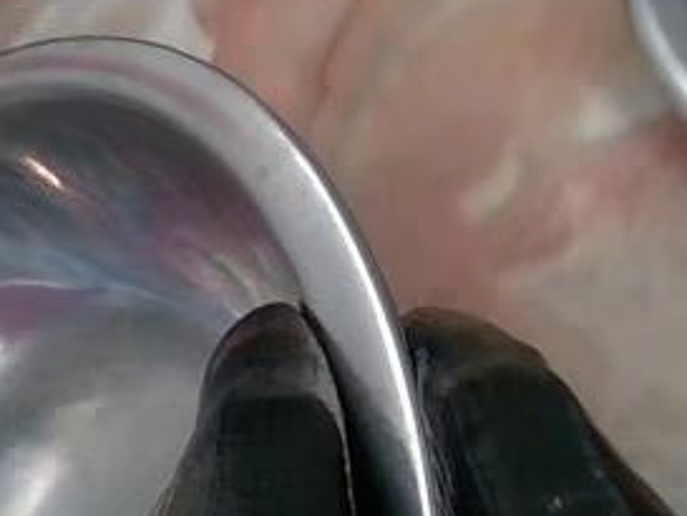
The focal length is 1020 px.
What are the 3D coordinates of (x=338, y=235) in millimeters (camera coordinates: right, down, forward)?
(-1, -2, 96)

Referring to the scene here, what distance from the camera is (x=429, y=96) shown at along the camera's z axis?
180mm

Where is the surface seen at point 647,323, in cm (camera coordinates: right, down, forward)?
(3.9, 0.9, 13.7)

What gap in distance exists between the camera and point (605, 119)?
158 millimetres

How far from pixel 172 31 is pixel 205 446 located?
0.601 ft

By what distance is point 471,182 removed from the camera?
0.164 m

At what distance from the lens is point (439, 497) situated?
75mm

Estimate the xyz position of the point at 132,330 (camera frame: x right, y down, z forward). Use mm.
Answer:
(-34, 12, 162)

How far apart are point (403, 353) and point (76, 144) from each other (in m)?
0.078

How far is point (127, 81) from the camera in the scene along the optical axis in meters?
0.130

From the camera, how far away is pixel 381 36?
196 millimetres

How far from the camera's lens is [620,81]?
160 mm

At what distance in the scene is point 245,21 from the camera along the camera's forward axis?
22.4cm

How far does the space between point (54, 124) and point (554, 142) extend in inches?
2.98

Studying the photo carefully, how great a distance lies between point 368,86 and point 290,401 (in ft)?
0.400

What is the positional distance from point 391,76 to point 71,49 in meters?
0.066

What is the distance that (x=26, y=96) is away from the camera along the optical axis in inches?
5.69
